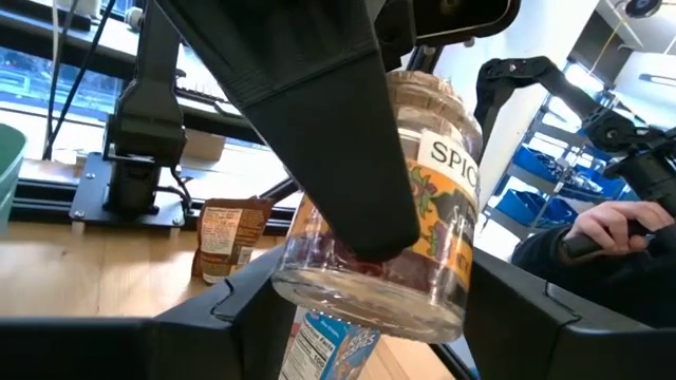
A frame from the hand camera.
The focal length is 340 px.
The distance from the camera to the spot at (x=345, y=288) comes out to 7 cm.
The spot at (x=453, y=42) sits 15 cm from the camera.
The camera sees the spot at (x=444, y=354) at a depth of 45 cm.
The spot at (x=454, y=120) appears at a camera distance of 9 cm.
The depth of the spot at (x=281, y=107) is 6 cm.
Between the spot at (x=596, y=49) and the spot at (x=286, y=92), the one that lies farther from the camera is the spot at (x=596, y=49).
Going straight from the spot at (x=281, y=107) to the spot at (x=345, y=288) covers 4 cm.
